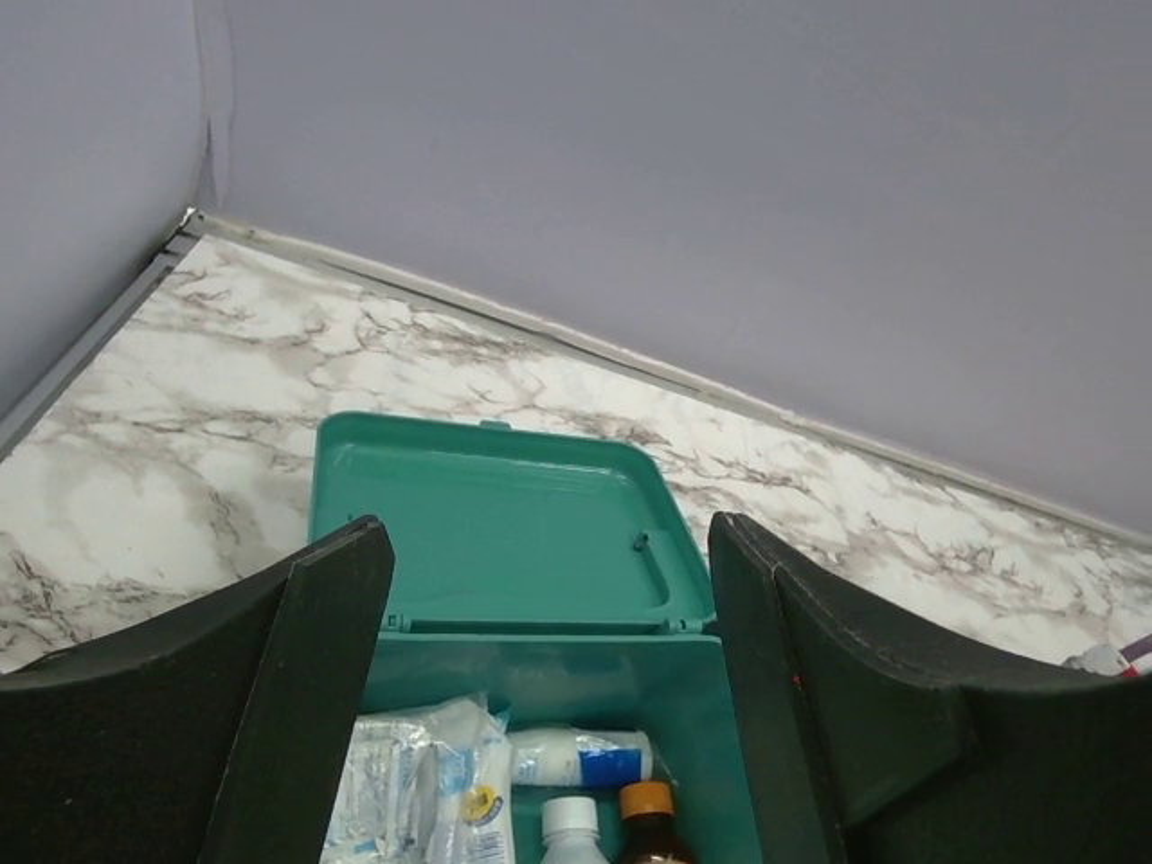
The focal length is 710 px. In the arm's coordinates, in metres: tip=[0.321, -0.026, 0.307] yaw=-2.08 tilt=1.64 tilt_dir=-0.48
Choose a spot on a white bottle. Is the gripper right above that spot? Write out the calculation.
White bottle: pixel (569, 818)
Going straight down, the gripper lands at: (392, 821)
Gap right in the image ~ 0.092 m
Gap up in the image ~ 0.022 m
Image right, in the arm's axes = (cos(yaw), sin(yaw)) = (cos(-2.08), sin(-2.08)) = (-0.487, -0.873)
Image up, in the arm's axes = (-sin(yaw), cos(yaw)) = (0.873, -0.487)
Move = gap right * image right + gap up * image up = 0.092 * (-0.487, -0.873) + 0.022 * (0.873, -0.487) = (-0.026, -0.091) m
Goal = tip + move = (0.321, -0.026) + (-0.026, -0.091) = (0.295, -0.117) m
Distance to move = sqrt((-0.026)**2 + (-0.091)**2) = 0.095 m
Lined up (within 0.02 m)? 0.095 >= 0.02, so no
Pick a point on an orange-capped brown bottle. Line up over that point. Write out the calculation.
Orange-capped brown bottle: pixel (654, 832)
Going straight down, the gripper lands at: (392, 821)
Gap right in the image ~ 0.139 m
Gap up in the image ~ 0.019 m
Image right, in the arm's axes = (cos(yaw), sin(yaw)) = (cos(-2.08), sin(-2.08)) = (-0.487, -0.873)
Image up, in the arm's axes = (-sin(yaw), cos(yaw)) = (0.873, -0.487)
Move = gap right * image right + gap up * image up = 0.139 * (-0.487, -0.873) + 0.019 * (0.873, -0.487) = (-0.051, -0.131) m
Goal = tip + move = (0.321, -0.026) + (-0.051, -0.131) = (0.270, -0.157) m
Distance to move = sqrt((-0.051)**2 + (-0.131)**2) = 0.141 m
Lined up before moving (within 0.02 m)? 0.141 >= 0.02, so no
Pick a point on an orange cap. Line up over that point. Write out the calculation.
Orange cap: pixel (650, 796)
Going straight down, the gripper lands at: (392, 821)
Gap right in the image ~ 0.139 m
Gap up in the image ~ 0.038 m
Image right, in the arm's axes = (cos(yaw), sin(yaw)) = (cos(-2.08), sin(-2.08)) = (-0.487, -0.873)
Image up, in the arm's axes = (-sin(yaw), cos(yaw)) = (0.873, -0.487)
Move = gap right * image right + gap up * image up = 0.139 * (-0.487, -0.873) + 0.038 * (0.873, -0.487) = (-0.035, -0.140) m
Goal = tip + move = (0.321, -0.026) + (-0.035, -0.140) = (0.286, -0.166) m
Distance to move = sqrt((-0.035)**2 + (-0.140)**2) = 0.144 m
Lined up before moving (within 0.02 m)? 0.144 >= 0.02, so no
